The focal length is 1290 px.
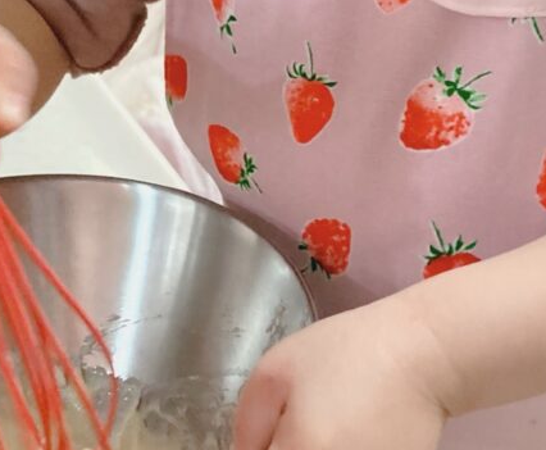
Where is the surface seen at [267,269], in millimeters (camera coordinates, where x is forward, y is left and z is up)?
(551, 2, -19)

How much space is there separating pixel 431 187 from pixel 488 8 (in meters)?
0.09

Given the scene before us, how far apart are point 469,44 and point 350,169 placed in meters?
0.09

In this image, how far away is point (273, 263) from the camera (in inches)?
21.5

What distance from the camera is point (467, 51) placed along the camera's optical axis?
593 millimetres

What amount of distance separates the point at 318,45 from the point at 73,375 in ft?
0.70

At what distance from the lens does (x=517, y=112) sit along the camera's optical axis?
593mm

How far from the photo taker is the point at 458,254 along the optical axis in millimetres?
629

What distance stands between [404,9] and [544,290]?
0.54ft

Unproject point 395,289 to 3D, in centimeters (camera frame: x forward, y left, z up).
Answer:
(65, -6, -3)

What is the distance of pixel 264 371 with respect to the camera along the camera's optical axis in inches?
18.7

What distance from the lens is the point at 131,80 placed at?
4.93 feet

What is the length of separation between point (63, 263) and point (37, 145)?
0.17 m

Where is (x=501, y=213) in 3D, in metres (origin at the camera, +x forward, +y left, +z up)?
(0.61, -0.11, 0.01)

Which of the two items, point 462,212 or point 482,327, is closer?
point 482,327

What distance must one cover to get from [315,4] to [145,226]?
5.3 inches

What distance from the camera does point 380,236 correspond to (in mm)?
643

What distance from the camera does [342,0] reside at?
61cm

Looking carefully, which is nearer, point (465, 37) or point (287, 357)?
point (287, 357)

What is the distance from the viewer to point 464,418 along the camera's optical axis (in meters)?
0.65
